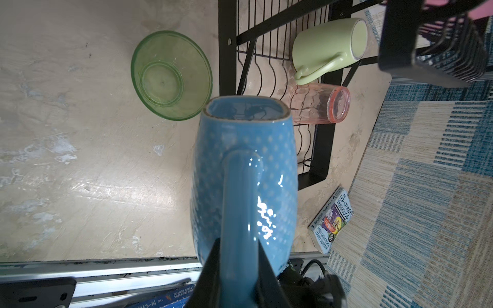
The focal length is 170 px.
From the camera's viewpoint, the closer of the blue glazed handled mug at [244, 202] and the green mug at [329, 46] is the blue glazed handled mug.
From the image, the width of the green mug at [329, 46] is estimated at 8 centimetres.
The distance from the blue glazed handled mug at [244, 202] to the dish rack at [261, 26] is 19 centimetres.
